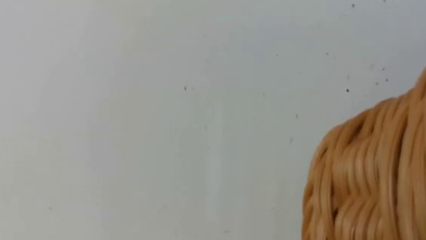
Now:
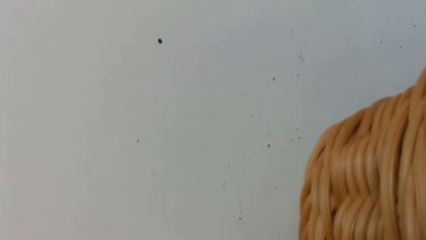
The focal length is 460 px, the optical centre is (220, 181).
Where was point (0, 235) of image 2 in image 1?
[32, 204]
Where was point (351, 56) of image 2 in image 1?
out of view
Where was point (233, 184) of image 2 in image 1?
[302, 143]
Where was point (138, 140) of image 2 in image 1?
[187, 92]
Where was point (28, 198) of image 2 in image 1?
[62, 162]
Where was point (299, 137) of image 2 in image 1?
[386, 84]
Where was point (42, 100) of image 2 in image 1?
[74, 45]
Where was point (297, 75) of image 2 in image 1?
[385, 5]
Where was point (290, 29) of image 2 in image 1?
out of view
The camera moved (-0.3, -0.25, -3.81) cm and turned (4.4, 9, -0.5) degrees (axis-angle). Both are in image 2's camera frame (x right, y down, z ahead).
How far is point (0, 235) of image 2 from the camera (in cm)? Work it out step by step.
Match in image 1: (32, 204)
Lens distortion: small
With the camera's turn undone = (32, 204) rotated by (-4.4, -9, 0.5) degrees = (-61, 241)
Parallax in x = -61 - 0 = -61 px
Pixels from centre = -61 - 220 = -281 px
Depth = (focal length * move right - pixels from centre * move ahead) / parallax = (460 * (-0.3) - (-281) * (-3.81)) / (-61) = (-138 - 1070.61) / (-61) = -1208.61 / (-61) = 19.8 cm
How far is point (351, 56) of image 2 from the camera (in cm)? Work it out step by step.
Match in image 1: out of view, so can't triangulate
Depth by eye ~ 30.0 cm
